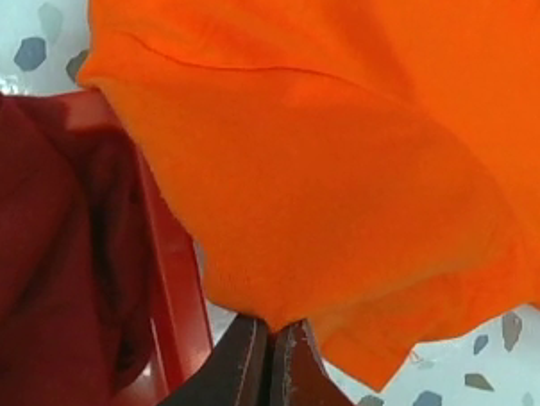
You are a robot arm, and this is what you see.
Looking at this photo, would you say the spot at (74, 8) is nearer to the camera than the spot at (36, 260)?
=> no
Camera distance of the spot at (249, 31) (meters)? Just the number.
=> 0.301
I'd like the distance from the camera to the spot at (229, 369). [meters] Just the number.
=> 0.106
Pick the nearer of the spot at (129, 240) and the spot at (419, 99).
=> spot at (129, 240)
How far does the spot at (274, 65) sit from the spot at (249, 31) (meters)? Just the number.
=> 0.019
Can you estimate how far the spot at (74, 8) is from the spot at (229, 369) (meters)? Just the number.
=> 0.245
